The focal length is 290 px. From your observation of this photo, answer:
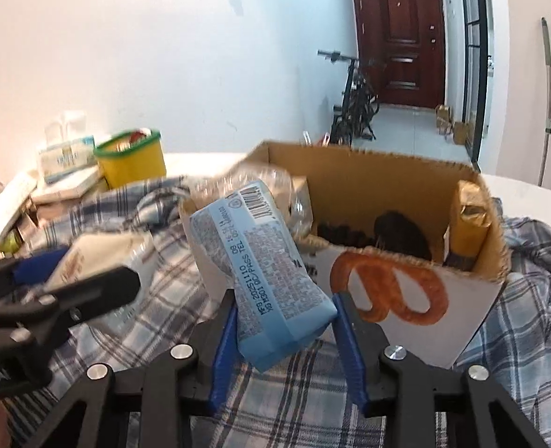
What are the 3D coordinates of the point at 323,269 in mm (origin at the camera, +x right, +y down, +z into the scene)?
(27, 25, 158)

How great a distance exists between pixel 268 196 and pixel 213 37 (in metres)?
1.191

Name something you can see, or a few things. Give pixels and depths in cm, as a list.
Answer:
- gold packet (468, 220): 15.0 cm
- light blue packet (262, 271): 10.7 cm

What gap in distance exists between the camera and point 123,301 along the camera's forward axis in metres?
0.117

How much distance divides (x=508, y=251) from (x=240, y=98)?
1329 millimetres

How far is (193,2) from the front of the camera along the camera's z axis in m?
0.839

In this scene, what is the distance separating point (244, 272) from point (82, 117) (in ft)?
1.879

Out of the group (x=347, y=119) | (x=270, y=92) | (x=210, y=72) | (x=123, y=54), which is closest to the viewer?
(x=123, y=54)

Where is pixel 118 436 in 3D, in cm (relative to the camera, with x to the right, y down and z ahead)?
(-4.3, 5.7, 5.3)

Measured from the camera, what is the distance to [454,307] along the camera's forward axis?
124 millimetres

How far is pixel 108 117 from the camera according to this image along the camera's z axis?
69.5 cm

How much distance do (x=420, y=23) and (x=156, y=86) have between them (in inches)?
143.73

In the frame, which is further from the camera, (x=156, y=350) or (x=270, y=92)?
(x=270, y=92)

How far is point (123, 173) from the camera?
1.413 feet

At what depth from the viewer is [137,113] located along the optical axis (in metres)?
0.790

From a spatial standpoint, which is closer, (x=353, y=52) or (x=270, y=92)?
(x=270, y=92)

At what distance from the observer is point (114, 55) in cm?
64.6

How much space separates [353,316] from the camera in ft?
0.321
